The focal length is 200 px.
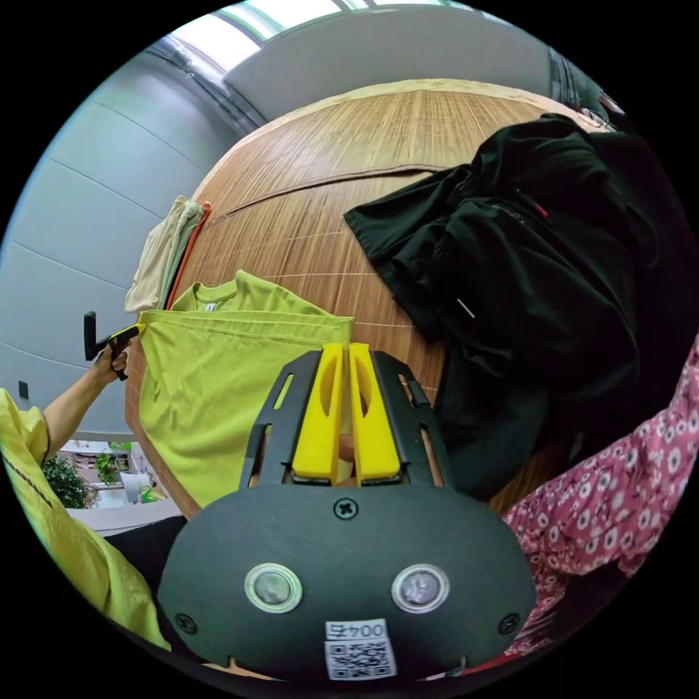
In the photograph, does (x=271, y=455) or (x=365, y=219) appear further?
(x=365, y=219)

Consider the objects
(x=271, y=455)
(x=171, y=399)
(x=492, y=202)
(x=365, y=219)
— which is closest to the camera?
(x=271, y=455)

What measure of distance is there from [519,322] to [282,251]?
28.9 centimetres

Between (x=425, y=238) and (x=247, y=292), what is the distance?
23.4 cm

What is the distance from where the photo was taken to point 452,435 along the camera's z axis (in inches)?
5.68

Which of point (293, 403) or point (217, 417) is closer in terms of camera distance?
point (293, 403)

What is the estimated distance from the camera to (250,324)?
241 mm

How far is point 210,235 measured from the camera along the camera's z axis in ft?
1.237

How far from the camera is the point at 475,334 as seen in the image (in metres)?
0.137

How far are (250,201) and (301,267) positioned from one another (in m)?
0.283

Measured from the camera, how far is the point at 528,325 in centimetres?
10.2

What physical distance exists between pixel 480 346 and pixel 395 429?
10.4 centimetres

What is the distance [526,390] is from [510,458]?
50 mm

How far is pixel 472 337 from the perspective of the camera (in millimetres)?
139

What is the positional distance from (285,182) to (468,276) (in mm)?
395

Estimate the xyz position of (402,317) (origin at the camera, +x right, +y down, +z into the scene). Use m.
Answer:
(0.047, -0.036, 0.185)

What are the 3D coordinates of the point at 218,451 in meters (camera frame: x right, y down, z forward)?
(-0.195, 0.140, 0.238)

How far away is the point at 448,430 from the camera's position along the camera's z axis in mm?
145

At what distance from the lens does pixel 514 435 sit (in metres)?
0.110

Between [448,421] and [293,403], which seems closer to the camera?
[293,403]

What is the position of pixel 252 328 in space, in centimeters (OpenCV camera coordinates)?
(-12.8, -3.4, 24.0)

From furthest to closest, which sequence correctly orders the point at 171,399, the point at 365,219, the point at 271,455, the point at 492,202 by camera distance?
the point at 171,399 > the point at 365,219 > the point at 492,202 > the point at 271,455

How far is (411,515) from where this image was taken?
0.042 m
